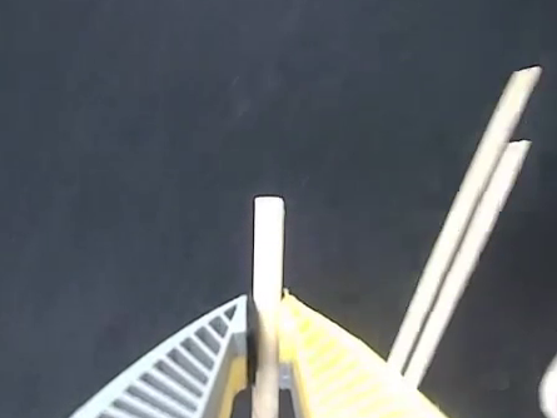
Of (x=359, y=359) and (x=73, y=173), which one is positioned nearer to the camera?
(x=359, y=359)

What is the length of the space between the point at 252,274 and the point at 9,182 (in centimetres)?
13.9

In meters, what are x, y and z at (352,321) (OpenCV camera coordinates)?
(0.037, 0.056, 0.285)

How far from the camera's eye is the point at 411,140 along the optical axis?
0.945 feet

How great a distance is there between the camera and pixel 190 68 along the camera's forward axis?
0.985ft

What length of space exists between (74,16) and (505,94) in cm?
22.7

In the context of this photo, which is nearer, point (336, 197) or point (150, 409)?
point (150, 409)

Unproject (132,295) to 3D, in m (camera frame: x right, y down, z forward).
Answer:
(-0.076, 0.045, 0.296)

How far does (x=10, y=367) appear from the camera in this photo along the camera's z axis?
299 mm

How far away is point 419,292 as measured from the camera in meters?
0.282

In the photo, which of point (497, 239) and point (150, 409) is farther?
point (497, 239)

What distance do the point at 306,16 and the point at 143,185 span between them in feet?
0.399

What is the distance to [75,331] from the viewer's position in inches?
11.72

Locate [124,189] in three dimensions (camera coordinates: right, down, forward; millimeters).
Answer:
(-81, -10, 300)

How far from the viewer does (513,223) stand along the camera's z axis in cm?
28.1

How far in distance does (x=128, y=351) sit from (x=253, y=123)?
13.5 cm

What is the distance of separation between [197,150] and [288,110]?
0.170ft

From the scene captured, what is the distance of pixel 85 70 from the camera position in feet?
1.002

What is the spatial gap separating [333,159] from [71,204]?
0.458 ft

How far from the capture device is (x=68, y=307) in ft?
0.981

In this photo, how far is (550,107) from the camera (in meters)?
0.283
